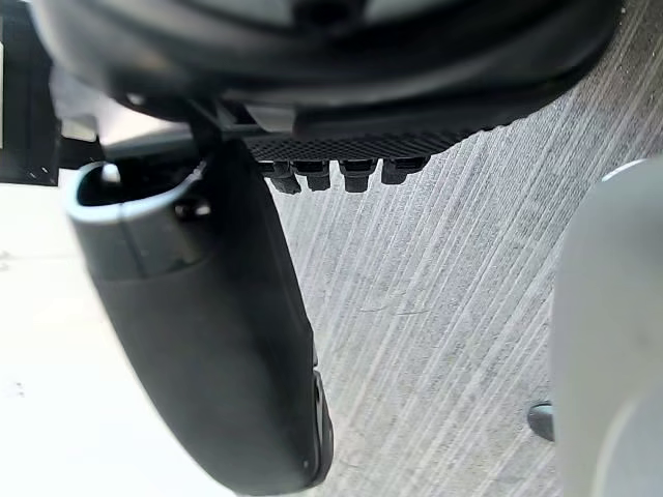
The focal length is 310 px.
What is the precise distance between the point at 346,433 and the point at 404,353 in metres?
0.308

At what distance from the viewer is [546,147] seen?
52.7 cm

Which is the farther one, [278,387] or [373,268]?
[373,268]

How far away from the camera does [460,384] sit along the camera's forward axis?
0.642 meters

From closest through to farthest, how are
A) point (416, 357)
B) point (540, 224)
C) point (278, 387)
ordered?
point (278, 387) → point (540, 224) → point (416, 357)

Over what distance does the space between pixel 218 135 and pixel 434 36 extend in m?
0.038

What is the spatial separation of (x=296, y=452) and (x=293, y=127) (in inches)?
2.68

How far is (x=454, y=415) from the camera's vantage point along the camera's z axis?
654mm

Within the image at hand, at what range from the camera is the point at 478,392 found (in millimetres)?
621

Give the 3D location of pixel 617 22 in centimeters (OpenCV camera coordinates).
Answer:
(5.3, -4.3, 5.7)

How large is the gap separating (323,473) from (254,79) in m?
0.091

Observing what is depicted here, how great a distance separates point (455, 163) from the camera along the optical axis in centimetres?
62.2

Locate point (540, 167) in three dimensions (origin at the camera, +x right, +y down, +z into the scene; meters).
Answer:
(0.347, -0.147, 0.534)

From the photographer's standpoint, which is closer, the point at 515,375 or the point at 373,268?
the point at 515,375

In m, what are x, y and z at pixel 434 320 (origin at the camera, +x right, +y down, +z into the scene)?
(0.208, 0.144, 0.668)

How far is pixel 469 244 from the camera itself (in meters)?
0.615

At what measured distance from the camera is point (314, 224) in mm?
863

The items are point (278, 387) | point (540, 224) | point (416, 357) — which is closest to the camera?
point (278, 387)

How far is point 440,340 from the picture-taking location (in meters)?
0.662

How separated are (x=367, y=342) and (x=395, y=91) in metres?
0.774

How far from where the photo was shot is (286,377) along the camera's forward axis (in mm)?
64

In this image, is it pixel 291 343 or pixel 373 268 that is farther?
pixel 373 268

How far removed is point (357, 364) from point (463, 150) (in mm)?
559
